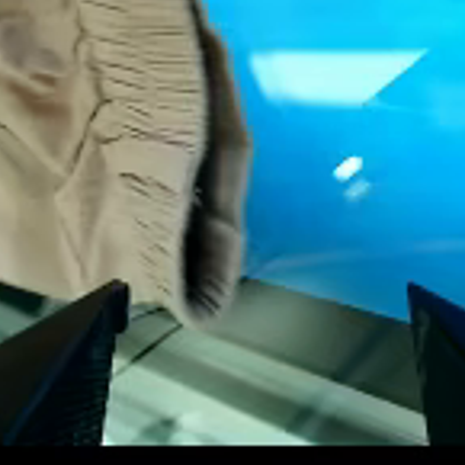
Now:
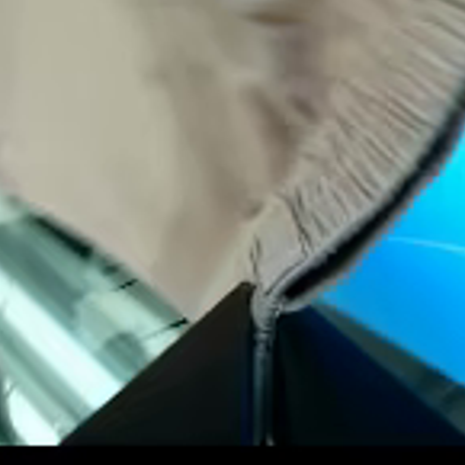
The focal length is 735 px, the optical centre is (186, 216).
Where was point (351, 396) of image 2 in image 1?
on the gripper
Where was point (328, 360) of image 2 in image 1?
on the gripper
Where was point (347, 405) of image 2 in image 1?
on the gripper
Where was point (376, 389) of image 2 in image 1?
on the gripper
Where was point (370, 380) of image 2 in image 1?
on the gripper
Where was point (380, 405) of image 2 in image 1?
on the gripper
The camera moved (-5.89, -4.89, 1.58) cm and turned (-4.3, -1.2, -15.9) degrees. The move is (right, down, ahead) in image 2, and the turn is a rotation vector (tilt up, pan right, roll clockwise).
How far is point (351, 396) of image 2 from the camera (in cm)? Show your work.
In image 1: it moves with the camera, so can't triangulate
Estimated depth ≈ 11.3 cm
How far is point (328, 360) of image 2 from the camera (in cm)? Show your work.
In image 1: it moves with the camera, so can't triangulate
Estimated depth ≈ 12.6 cm
